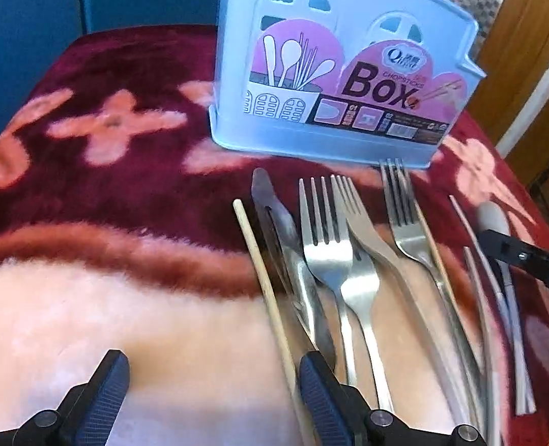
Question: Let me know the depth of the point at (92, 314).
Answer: approximately 11.0 centimeters

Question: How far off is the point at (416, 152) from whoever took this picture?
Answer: approximately 23.6 centimeters

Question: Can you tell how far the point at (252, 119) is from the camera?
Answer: approximately 19.4 centimeters

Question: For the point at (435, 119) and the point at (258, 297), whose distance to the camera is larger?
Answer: the point at (435, 119)

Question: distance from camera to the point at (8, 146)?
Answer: approximately 16.7 centimeters

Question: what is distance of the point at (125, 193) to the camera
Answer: approximately 15.5 centimeters

